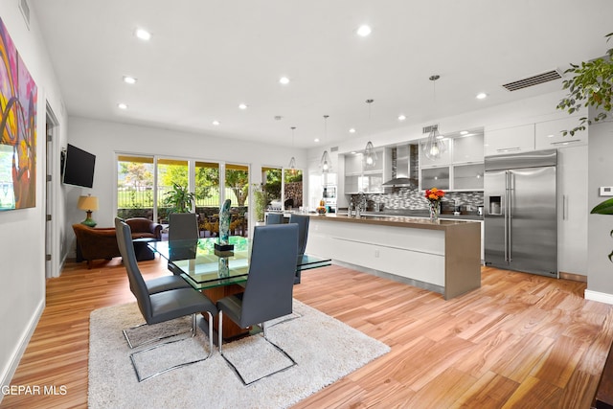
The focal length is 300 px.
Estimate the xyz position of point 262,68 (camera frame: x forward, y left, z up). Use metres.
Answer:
(3.72, 0.55, 1.71)

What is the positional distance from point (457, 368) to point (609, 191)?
2.95m

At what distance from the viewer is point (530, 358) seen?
2.22 metres

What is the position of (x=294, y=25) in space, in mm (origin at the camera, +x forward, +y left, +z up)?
(2816, 114, 1698)

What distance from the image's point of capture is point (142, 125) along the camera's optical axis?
6512 millimetres

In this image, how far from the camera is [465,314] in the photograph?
3.05m

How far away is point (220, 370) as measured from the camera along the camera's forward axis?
6.62 feet

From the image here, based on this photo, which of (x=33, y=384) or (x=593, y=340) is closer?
(x=33, y=384)

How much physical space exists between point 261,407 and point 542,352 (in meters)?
2.18

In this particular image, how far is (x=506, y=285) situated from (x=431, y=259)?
4.33ft

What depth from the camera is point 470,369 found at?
2080mm

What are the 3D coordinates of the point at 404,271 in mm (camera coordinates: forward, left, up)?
(4039, -1335, -912)

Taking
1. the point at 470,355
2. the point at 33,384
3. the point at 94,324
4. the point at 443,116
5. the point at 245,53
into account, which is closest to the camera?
the point at 33,384

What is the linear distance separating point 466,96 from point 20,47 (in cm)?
525

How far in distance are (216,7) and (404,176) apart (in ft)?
17.8

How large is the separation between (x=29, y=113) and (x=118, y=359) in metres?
1.97

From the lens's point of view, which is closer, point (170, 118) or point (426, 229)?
point (426, 229)

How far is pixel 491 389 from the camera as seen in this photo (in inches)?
73.7

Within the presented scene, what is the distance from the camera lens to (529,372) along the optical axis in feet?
6.77

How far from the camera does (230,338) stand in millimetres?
2451

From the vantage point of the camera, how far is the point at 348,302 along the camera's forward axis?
133 inches

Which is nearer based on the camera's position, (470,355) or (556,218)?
(470,355)

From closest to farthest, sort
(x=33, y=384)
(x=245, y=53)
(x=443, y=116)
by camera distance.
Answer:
(x=33, y=384) → (x=245, y=53) → (x=443, y=116)
